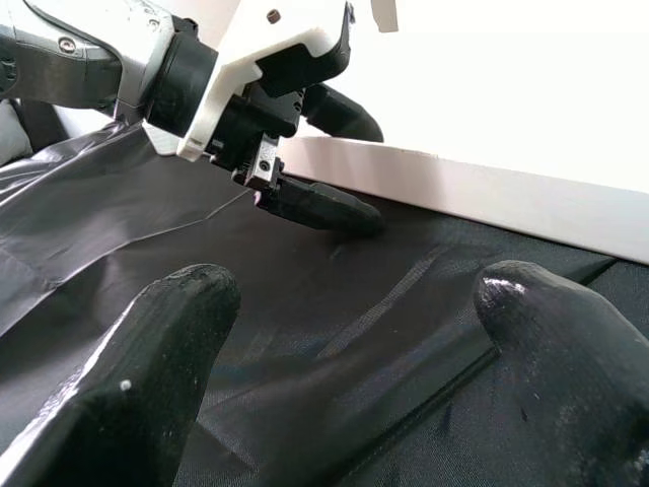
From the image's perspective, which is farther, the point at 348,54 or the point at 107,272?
the point at 107,272

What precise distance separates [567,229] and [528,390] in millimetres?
116

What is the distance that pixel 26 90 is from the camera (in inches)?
6.41

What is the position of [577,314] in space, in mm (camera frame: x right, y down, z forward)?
(44, 13, 70)

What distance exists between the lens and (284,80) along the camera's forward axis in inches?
6.43

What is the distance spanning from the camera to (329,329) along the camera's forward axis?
0.593ft

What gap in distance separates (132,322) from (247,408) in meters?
0.10

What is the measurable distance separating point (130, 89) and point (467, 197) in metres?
0.16

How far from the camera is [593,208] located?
0.16 meters

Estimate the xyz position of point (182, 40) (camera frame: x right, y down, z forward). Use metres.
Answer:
(-0.060, -0.084, 0.173)

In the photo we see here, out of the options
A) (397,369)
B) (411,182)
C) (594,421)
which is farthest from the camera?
(411,182)

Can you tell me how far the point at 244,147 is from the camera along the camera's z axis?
0.19m

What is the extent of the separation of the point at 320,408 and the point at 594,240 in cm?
12.8

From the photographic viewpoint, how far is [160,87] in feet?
0.58

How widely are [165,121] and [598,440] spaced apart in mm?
192

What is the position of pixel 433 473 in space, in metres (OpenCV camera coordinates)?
(0.033, 0.070, 0.121)

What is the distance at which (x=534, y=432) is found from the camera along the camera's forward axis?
0.257 ft

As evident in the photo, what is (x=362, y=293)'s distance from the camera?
0.638 ft

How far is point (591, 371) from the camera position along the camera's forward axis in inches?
2.46

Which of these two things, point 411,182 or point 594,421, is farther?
point 411,182

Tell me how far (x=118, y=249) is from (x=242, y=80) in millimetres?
170

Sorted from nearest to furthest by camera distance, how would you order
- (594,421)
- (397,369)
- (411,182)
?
1. (594,421)
2. (397,369)
3. (411,182)

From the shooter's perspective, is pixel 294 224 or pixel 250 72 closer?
pixel 250 72
